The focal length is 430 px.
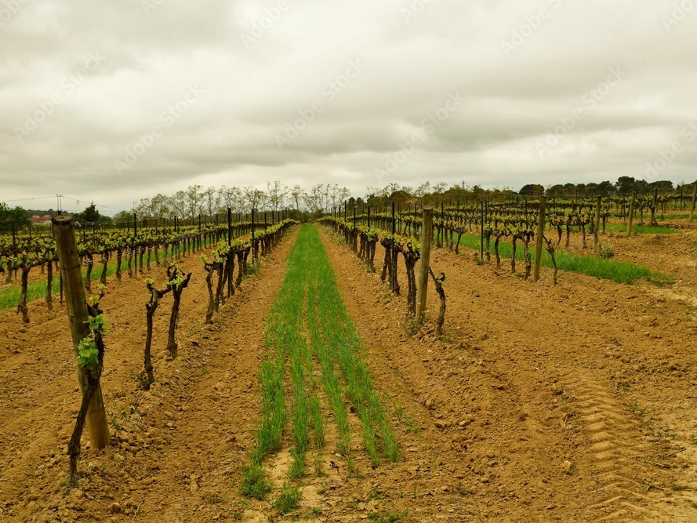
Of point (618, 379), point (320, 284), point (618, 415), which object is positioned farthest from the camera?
point (320, 284)

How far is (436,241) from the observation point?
86.6 feet

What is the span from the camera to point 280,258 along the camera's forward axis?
25.6 meters

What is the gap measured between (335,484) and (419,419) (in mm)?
1756

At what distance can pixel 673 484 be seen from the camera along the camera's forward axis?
4.13m

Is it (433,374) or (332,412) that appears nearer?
(332,412)

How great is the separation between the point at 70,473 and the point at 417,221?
2579 centimetres

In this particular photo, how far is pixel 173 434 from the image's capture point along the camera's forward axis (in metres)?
5.89

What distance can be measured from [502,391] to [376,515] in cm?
306

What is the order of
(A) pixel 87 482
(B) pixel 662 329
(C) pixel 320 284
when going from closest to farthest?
(A) pixel 87 482, (B) pixel 662 329, (C) pixel 320 284

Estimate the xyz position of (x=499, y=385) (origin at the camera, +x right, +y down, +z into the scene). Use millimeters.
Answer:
(2297, 1879, 6476)

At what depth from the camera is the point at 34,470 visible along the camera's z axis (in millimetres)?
4874

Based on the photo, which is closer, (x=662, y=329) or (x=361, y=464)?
(x=361, y=464)

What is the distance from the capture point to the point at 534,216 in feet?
115

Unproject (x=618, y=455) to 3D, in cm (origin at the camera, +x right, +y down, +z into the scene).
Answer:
(300, 217, 470)

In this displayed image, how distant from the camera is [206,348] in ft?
29.7

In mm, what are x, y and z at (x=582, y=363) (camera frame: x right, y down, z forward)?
(3975, 1728, 7183)

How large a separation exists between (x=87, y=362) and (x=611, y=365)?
7557 mm

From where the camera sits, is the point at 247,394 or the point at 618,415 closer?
the point at 618,415

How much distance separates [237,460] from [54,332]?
23.4 ft

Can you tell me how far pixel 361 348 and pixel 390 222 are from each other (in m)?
31.7

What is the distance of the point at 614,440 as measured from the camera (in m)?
5.00

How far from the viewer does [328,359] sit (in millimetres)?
7946
